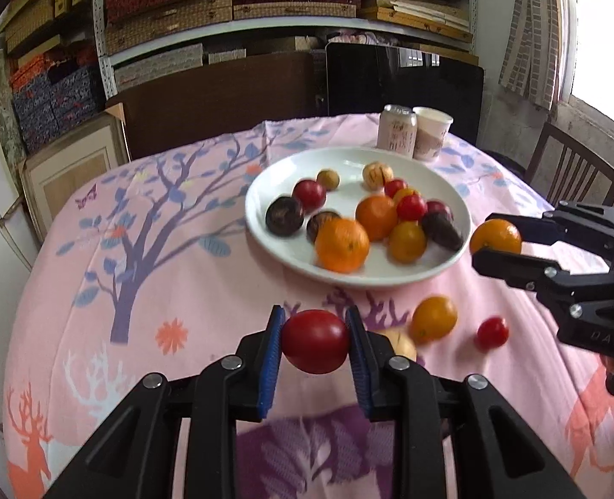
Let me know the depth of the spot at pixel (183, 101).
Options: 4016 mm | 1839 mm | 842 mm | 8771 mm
842 mm
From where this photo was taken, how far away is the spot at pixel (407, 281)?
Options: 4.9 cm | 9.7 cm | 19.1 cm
19.1 cm
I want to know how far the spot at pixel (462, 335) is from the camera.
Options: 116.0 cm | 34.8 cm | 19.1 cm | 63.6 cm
19.1 cm
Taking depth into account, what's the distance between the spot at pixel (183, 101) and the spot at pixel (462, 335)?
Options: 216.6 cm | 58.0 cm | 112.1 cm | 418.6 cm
112.1 cm
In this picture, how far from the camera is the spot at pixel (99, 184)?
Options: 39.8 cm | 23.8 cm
39.8 cm
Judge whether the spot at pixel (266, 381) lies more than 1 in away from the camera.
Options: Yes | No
Yes
